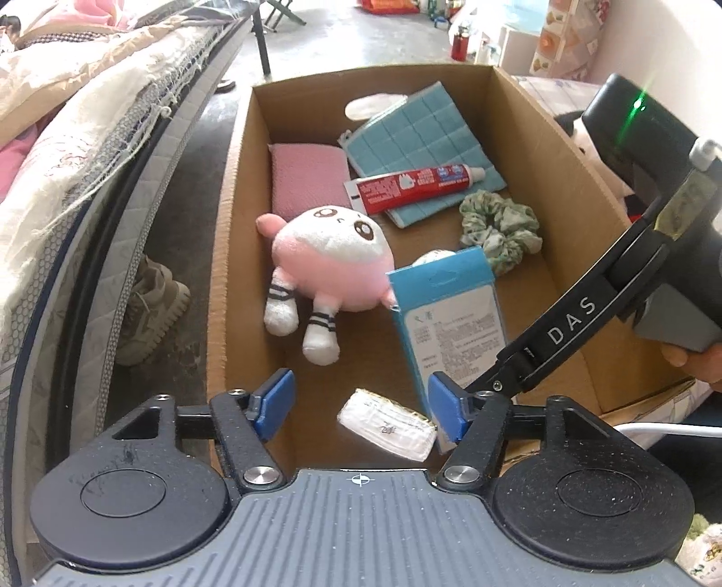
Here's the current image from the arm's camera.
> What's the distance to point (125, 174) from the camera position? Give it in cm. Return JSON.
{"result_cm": 42}
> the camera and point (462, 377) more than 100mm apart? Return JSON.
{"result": true}
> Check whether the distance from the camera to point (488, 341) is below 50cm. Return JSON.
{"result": true}
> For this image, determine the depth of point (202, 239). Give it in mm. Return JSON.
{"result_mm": 833}
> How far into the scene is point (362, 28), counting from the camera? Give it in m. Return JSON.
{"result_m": 1.53}
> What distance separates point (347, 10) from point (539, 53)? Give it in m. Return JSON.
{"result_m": 1.72}
